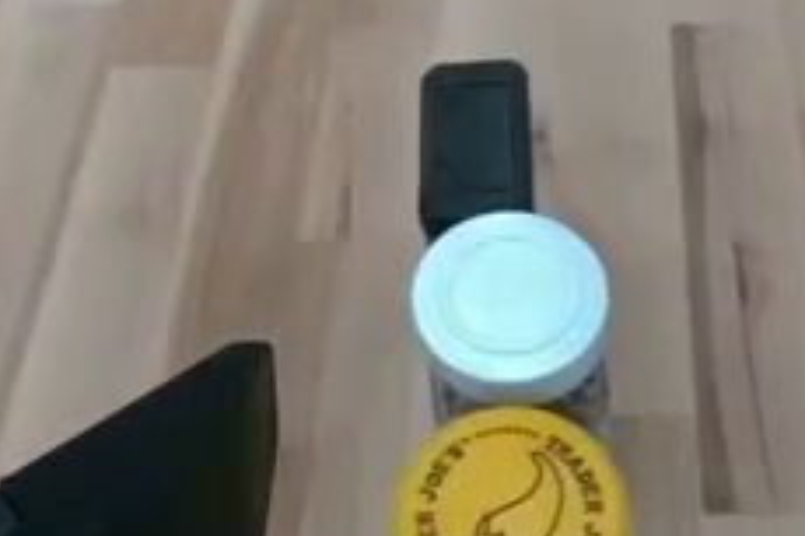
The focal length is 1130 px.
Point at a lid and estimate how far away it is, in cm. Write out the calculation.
Pixel: (512, 520)
Opposite edges: (393, 532), (631, 532)
Apparent size = 631 - 393 = 238 px
True size: about 4.7 cm
Depth = focal length * true size / apparent size = 1130 * 4.7 / 238 = 22.3 cm
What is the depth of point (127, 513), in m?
0.071
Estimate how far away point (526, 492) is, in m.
0.227
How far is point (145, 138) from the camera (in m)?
0.431
